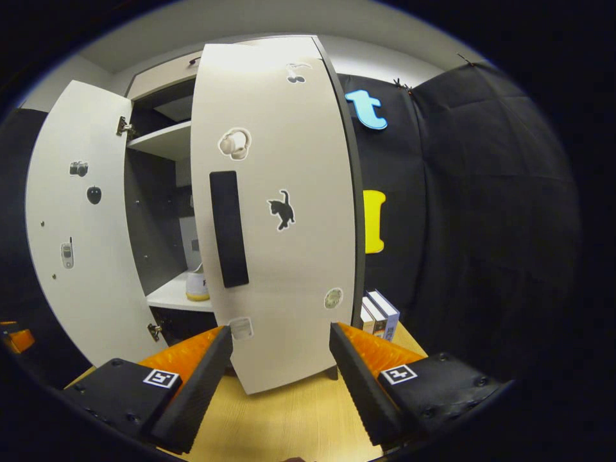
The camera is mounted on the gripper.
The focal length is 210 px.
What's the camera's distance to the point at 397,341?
Approximately 652mm.
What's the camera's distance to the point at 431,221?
Approximately 942mm.
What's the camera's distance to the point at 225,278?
Approximately 270mm.
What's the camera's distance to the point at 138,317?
Approximately 317mm.
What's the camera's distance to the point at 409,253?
Approximately 986mm.
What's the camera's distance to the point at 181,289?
Approximately 452mm.
